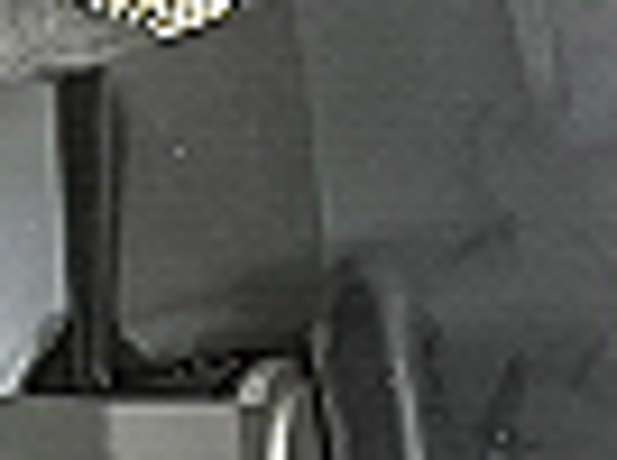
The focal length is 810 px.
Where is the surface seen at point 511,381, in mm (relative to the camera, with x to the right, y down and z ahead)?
(106, 80, 421)

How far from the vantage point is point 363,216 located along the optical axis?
0.47 m

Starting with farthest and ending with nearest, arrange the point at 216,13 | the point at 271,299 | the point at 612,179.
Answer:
the point at 216,13
the point at 271,299
the point at 612,179

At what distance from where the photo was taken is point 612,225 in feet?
1.33

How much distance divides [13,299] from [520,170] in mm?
360

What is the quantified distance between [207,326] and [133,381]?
2.45 inches

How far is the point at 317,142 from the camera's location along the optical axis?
48.5cm

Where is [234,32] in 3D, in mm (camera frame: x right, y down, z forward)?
(-52, -139, 570)

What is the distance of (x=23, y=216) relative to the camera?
57.2 cm

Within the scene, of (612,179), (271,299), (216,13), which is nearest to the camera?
(612,179)

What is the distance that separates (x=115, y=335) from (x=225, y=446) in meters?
0.20

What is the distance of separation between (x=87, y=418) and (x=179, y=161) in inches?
9.33

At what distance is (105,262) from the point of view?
22.65 inches

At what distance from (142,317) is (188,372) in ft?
0.25

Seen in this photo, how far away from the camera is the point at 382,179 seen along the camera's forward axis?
46.4cm

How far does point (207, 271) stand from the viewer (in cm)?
54.1

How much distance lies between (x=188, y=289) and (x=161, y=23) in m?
0.36

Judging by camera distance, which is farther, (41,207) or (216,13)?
(216,13)

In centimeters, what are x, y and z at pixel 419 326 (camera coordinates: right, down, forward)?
(6.1, 5.4, 44.4)

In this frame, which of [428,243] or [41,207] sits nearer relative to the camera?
[428,243]

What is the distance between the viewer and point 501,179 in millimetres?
434

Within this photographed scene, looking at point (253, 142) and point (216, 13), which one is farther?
point (216, 13)

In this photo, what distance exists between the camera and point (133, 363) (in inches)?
21.71
